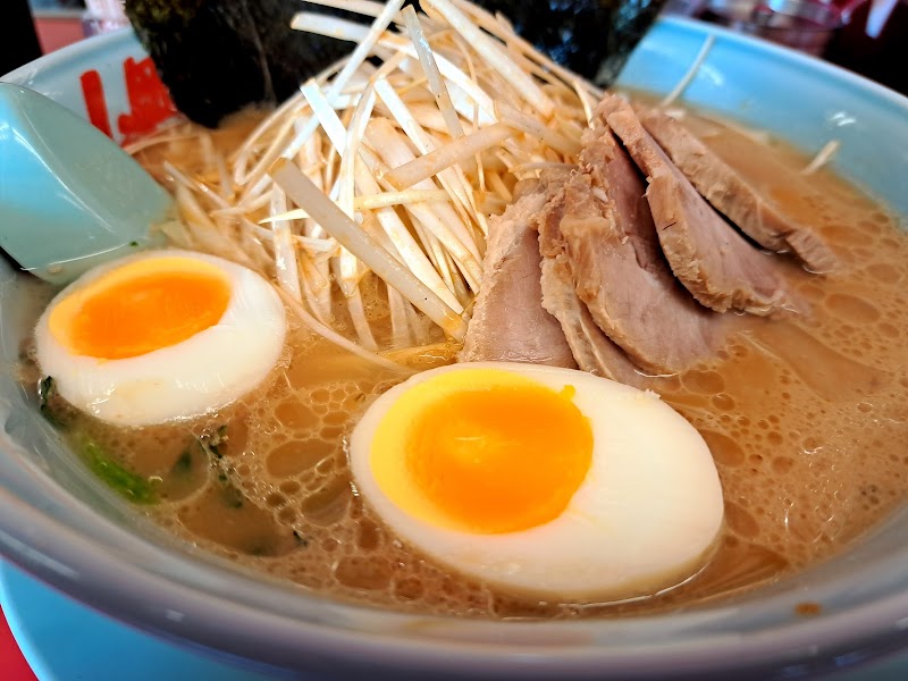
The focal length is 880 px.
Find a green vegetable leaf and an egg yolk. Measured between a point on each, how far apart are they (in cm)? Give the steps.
Green vegetable leaf: at (118, 476), depth ≈ 13.8 cm
Egg yolk: at (485, 454), depth ≈ 13.1 cm
Gap in the image plane ≈ 5.7 cm
Depth gap = 13.8 − 13.1 = 0.7 cm
Straight-line distance = √(gap in the image plane² + depth gap²) = √(5.7² + 0.7²) = 5.7 cm
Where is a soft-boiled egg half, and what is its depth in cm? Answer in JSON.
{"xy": [540, 481], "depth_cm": 12.8}
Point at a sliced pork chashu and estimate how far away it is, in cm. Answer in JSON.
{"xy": [630, 269], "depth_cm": 15.7}
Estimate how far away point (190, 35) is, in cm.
21.3
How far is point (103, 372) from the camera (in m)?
0.145
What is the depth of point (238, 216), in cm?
19.6
